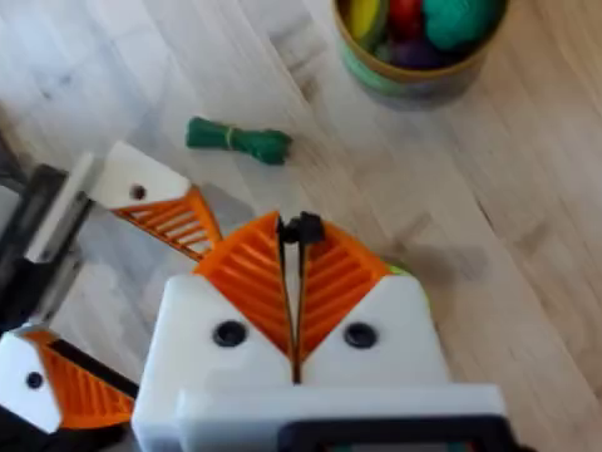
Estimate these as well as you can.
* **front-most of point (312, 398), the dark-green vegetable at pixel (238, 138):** Point (312, 398).
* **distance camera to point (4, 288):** 258 mm.
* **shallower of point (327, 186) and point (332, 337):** Point (332, 337).
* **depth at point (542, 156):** 457 mm.
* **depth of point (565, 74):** 462 mm.
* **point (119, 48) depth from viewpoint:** 476 mm.
